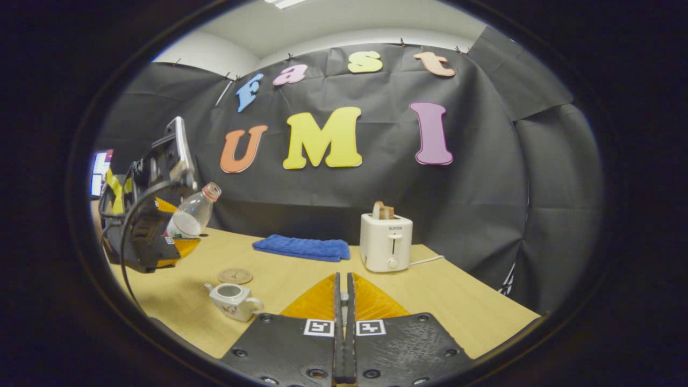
Query: light wooden table visible?
Result: yes
Query: What's the depth of point (x=446, y=207) in this frame in centimeters? Number only.
Result: 62.6
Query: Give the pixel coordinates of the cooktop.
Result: cooktop not found
Query: From the camera's point of view, is the teapot or point (x=208, y=167) farther away?
Result: point (x=208, y=167)
